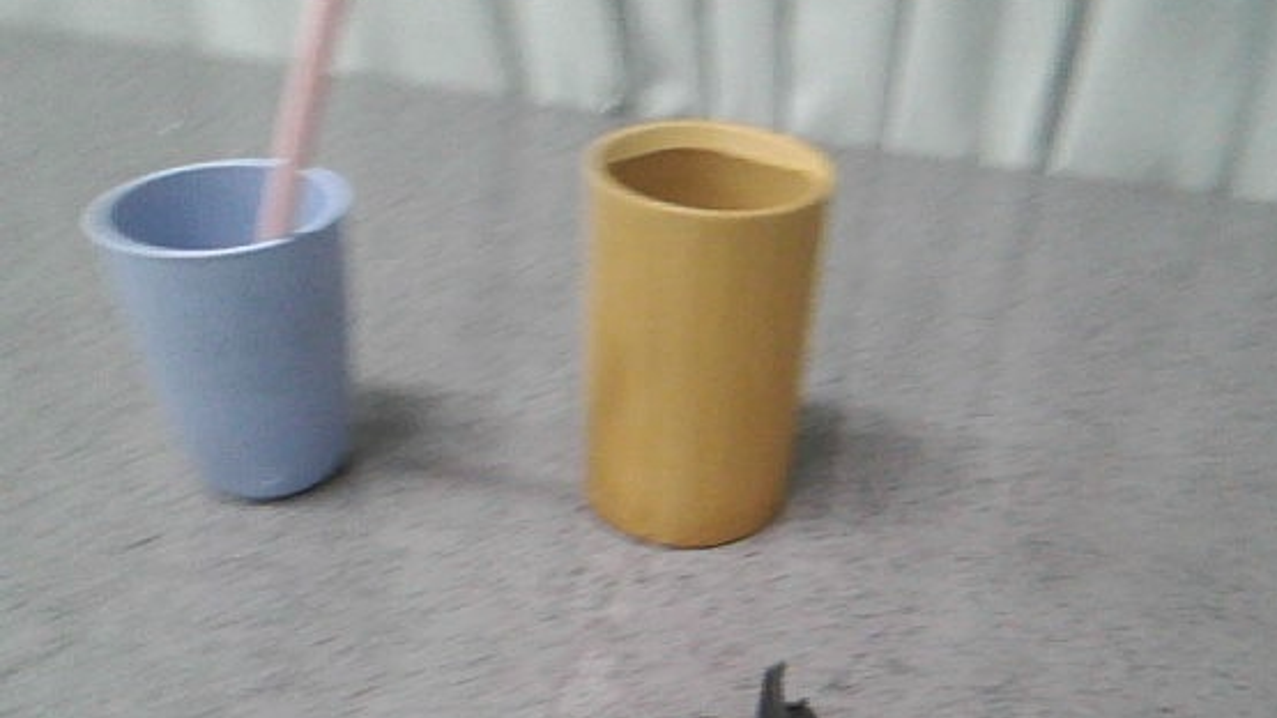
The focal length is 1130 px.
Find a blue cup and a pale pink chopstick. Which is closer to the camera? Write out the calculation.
Blue cup: at (238, 321), depth ≈ 36.9 cm
Pale pink chopstick: at (300, 116), depth ≈ 33.0 cm
Compare the depths: 33.0 < 36.9
Closer: pale pink chopstick
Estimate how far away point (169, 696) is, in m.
0.35
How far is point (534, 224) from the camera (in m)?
0.64
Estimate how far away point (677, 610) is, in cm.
38.9
